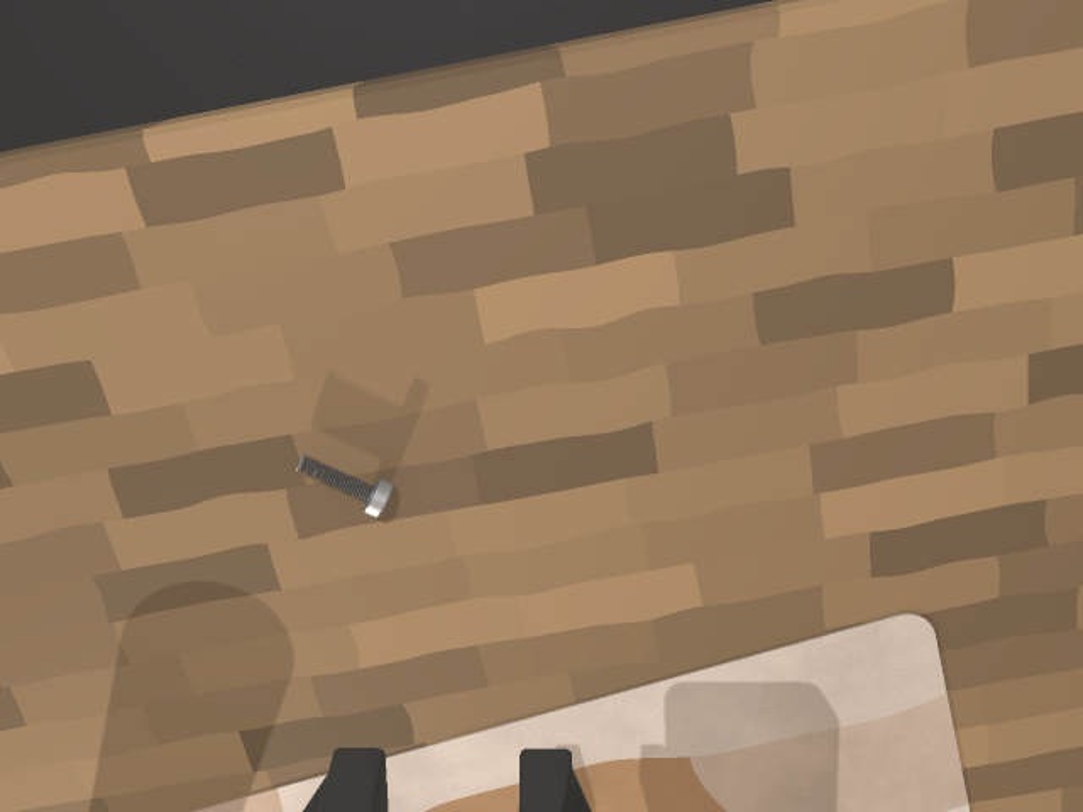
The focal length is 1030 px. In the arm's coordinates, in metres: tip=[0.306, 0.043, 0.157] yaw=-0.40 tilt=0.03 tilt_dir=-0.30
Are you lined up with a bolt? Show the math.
Bolt: pixel (351, 484)
Spot straight below the gripper: (478, 363)
Offset right in the image ≈ -0.039 m
Offset up in the image ≈ -0.036 m
Image right, in the arm's axes = (cos(yaw), sin(yaw)) = (cos(-0.40), sin(-0.40)) = (0.921, -0.389)
Image up, in the arm's axes = (-sin(yaw), cos(yaw)) = (0.389, 0.921)
Move = offset right * image right + offset up * image up = -0.039 * (0.921, -0.389) + (-0.036) * (0.389, 0.921) = (-0.050, -0.018) m
New position = tip + move = (0.306, 0.043) + (-0.050, -0.018) = (0.256, 0.025) m
Distance to move = sqrt((-0.050)^2 + (-0.018)^2) = 0.053 m
Lined up (within 0.02 m)? 0.053 >= 0.02, so no
